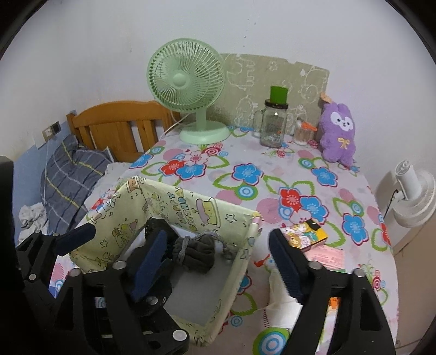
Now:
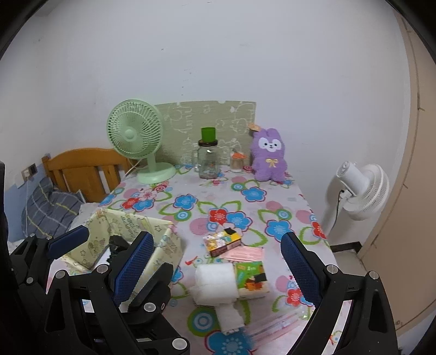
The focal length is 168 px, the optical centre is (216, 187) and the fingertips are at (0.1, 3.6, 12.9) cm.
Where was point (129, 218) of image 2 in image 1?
[181, 196]
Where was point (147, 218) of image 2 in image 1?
[214, 201]
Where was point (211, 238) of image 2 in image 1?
[291, 232]
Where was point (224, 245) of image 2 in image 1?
[309, 244]
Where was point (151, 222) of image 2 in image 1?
[222, 208]
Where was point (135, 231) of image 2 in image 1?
[188, 216]
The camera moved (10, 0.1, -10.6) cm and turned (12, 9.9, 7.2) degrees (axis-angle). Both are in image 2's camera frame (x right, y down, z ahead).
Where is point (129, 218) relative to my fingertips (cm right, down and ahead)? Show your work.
Match in image 1: (181, 196)
Lens distortion: too large to triangulate
Estimated depth ≈ 30.3 cm
Right of the camera ≈ -17.7 cm
Down from the camera ≈ 6.2 cm
From the fingertips = (right, down, depth) - fingertips = (-17.7, 6.2, 30.3) - (0.1, 3.6, 12.9) = (-17.8, 2.6, 17.4) cm
Is that point where the fingertips would close? no
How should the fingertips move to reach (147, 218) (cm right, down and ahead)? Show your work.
Match in image 1: (214, 201)
Lens distortion: too large to triangulate
Estimated depth ≈ 29.5 cm
Right of the camera ≈ -13.1 cm
Down from the camera ≈ 5.9 cm
From the fingertips = (right, down, depth) - fingertips = (-13.1, 5.9, 29.5) - (0.1, 3.6, 12.9) = (-13.2, 2.3, 16.6) cm
Is that point where the fingertips would close? no
